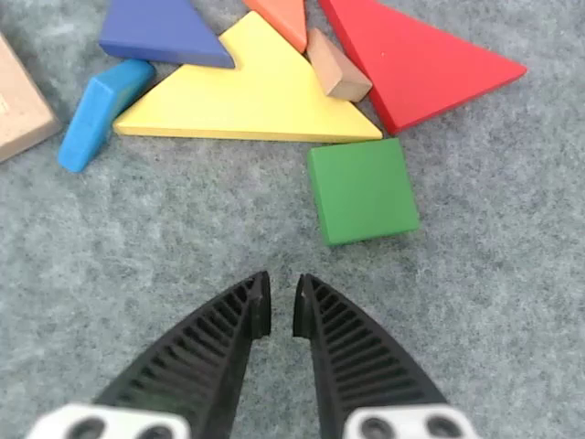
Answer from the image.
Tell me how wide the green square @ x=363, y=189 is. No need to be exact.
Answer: 4cm
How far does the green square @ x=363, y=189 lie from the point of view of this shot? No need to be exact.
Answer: 16cm
